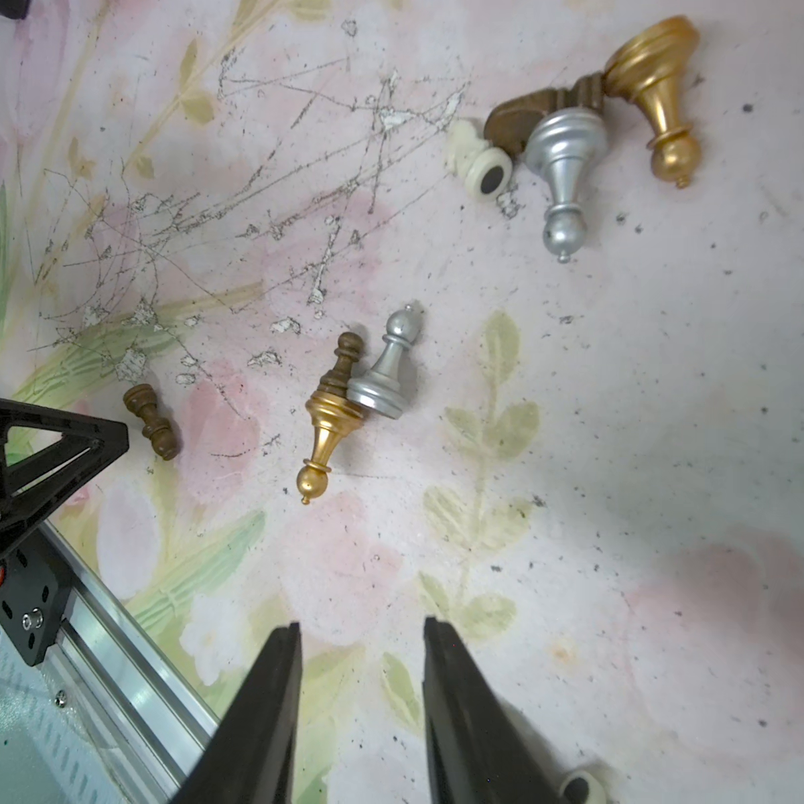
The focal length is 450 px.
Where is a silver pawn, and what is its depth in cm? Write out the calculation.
Pixel: (372, 389)
Edges: (369, 407), (420, 326)
Size in the image = sqrt((420 - 369)^2 + (407 - 326)^2) = 96 px
Real size ≈ 3.8 cm
Distance from the camera = focal length * real size / size in the image = 450 * 3.8 / 96 = 17.8 cm
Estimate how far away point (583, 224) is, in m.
0.140
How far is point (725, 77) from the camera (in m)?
0.138
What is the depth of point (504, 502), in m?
0.168
